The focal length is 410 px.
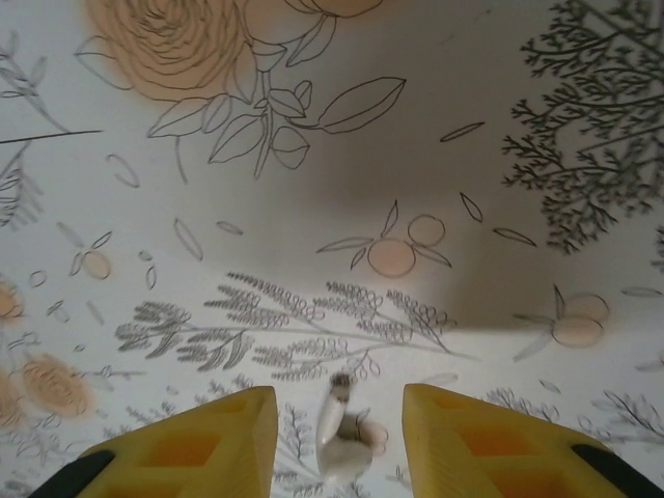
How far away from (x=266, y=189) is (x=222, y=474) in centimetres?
6.4

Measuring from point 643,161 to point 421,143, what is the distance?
44mm

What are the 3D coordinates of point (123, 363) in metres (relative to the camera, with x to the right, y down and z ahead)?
(-0.072, 0.039, 0.138)

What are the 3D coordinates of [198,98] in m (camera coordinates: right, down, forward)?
(-0.032, -0.036, 0.096)

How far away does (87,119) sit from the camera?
0.343ft

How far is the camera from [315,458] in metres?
0.134

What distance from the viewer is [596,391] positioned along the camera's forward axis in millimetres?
102

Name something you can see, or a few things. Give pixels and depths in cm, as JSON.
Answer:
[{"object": "loose earbud", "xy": [342, 441], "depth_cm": 12.2}]

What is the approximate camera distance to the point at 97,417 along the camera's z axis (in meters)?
0.153

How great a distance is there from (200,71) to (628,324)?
0.116 metres

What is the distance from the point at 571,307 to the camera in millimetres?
95

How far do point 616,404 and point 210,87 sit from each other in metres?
0.128

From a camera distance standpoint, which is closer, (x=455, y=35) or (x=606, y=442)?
(x=455, y=35)

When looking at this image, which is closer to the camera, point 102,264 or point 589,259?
point 589,259

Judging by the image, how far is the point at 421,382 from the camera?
0.371 feet

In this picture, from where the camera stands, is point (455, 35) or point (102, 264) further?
point (102, 264)

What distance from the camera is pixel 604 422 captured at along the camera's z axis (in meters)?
0.105

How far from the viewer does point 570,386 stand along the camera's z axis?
10.4 centimetres
